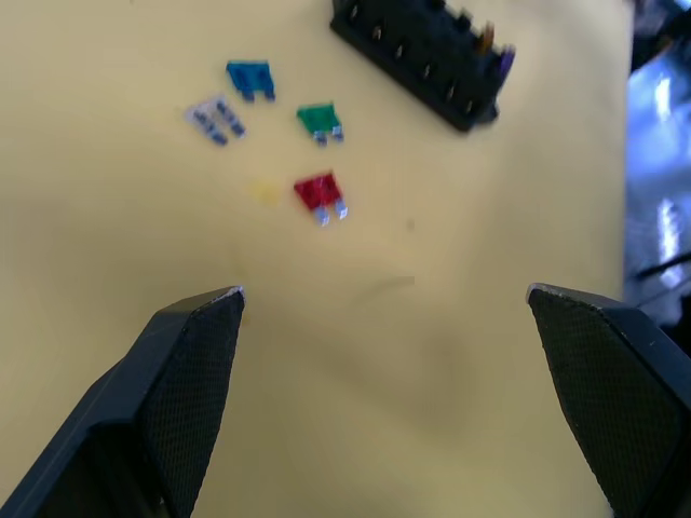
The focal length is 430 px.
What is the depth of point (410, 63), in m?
0.22
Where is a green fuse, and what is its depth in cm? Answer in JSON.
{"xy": [320, 119], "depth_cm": 18.7}
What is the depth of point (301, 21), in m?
0.21
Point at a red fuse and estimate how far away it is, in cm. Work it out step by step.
Pixel: (320, 193)
Opposite edges: (312, 178), (329, 217)
Apparent size = sqrt((329 - 312)**2 + (217 - 178)**2) = 43 px
Real size ~ 1.8 cm
Depth = focal length * real size / apparent size = 430 * 1.8 / 43 = 18.0 cm
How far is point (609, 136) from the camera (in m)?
0.30
